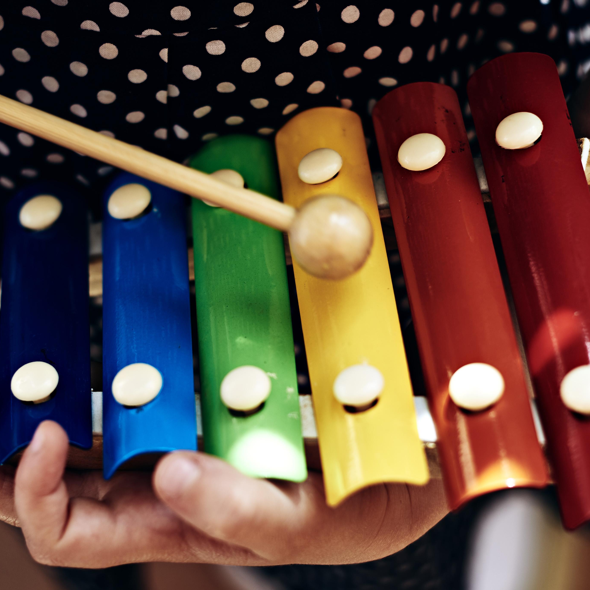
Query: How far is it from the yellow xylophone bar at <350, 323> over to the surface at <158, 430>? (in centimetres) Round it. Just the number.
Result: 6
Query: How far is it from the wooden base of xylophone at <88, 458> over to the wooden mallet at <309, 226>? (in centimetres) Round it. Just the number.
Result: 10
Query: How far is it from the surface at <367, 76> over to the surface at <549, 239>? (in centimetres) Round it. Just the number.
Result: 8
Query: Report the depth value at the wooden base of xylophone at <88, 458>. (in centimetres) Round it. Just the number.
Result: 27
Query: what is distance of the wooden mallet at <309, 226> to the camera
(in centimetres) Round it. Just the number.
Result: 23
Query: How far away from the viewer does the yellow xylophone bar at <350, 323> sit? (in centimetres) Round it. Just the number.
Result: 24
